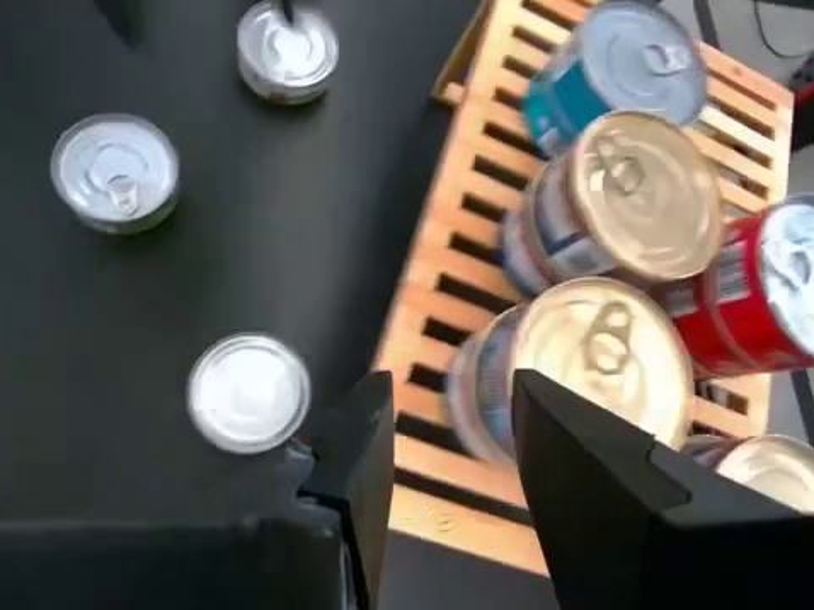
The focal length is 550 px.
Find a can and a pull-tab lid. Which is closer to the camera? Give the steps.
Can: pixel (625, 67), depth ≈ 30.5 cm
Pull-tab lid: pixel (595, 334), depth ≈ 23.1 cm
Depths: 23.1 < 30.5
Answer: pull-tab lid
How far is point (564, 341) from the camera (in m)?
0.227
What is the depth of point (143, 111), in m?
0.456
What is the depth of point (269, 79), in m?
0.460
